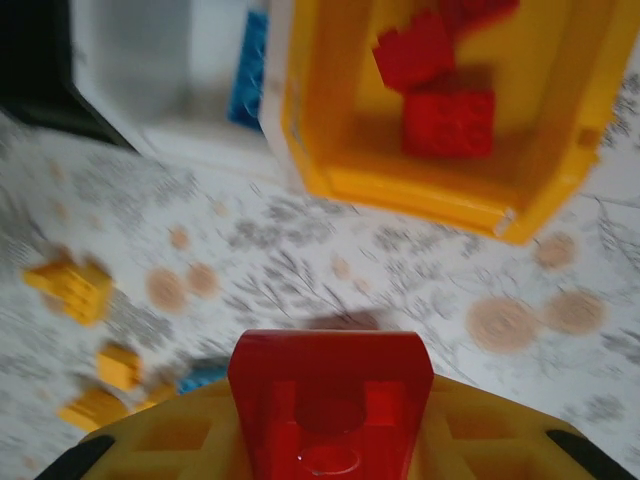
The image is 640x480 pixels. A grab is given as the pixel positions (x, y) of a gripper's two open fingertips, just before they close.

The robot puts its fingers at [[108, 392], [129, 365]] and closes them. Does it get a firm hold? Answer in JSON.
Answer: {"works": false, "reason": "finger_hits_object"}

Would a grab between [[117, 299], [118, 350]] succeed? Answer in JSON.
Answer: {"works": false, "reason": "finger_hits_object"}

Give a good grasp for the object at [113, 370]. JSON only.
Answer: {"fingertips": [[116, 329], [119, 394]]}

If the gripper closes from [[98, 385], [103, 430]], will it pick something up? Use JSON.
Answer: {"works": true}

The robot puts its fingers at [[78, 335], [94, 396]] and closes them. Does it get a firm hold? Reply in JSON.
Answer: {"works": false, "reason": "finger_hits_object"}

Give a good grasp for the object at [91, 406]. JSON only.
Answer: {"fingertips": [[69, 391], [121, 421]]}

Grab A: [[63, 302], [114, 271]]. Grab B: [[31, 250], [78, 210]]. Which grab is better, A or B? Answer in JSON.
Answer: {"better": "A", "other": "misses"}

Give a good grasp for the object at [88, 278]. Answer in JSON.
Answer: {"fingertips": [[41, 258], [112, 307]]}

